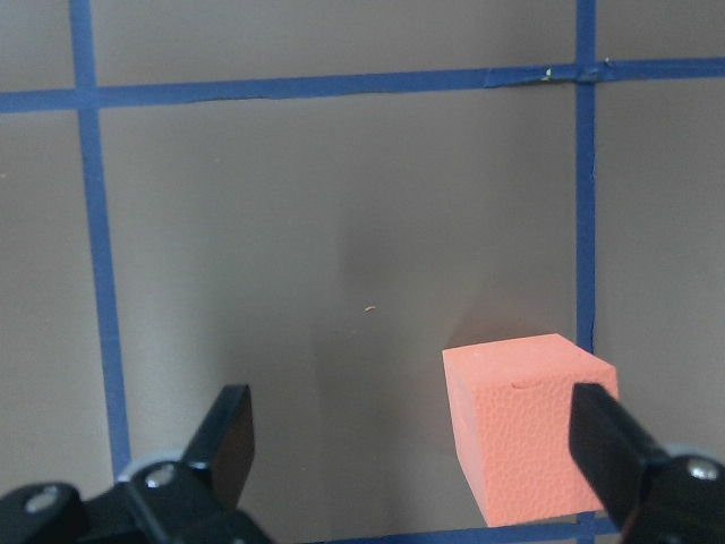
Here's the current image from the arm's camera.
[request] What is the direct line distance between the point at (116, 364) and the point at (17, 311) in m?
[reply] Somewhere around 0.054 m.
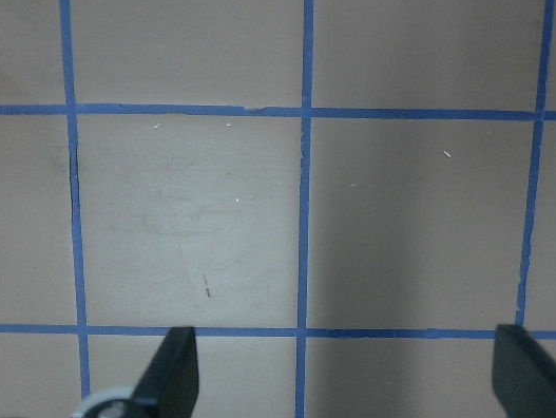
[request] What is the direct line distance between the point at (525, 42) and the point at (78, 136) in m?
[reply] Somewhere around 0.465 m.
